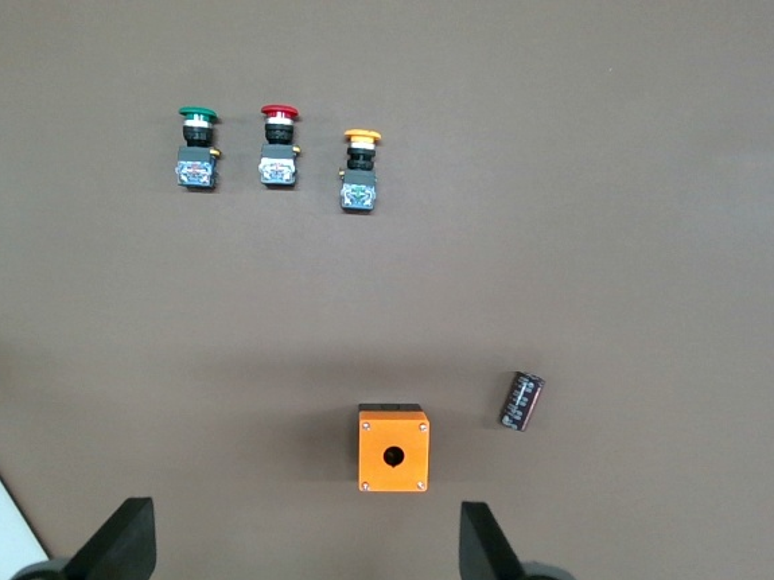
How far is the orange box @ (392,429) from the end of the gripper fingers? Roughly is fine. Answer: about 38 cm
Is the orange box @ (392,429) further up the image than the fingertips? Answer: yes
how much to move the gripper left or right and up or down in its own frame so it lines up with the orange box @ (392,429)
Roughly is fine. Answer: right by 6 cm, then down by 9 cm
